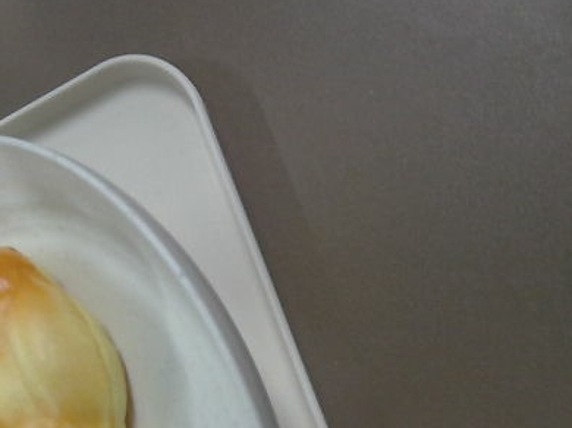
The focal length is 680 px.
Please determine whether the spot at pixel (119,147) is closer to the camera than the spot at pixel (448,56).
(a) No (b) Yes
(a) No
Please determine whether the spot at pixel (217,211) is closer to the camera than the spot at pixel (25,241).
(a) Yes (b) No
(b) No
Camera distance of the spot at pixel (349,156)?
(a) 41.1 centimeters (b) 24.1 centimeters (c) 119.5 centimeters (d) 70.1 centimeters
(b) 24.1 centimeters
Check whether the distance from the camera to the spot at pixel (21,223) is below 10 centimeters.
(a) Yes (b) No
(b) No
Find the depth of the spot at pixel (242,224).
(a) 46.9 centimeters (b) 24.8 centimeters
(b) 24.8 centimeters
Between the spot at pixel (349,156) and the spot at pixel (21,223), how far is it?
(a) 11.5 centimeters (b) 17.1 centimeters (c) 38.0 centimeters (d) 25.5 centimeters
(a) 11.5 centimeters
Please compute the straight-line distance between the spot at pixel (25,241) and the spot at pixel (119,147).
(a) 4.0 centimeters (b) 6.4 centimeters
(b) 6.4 centimeters
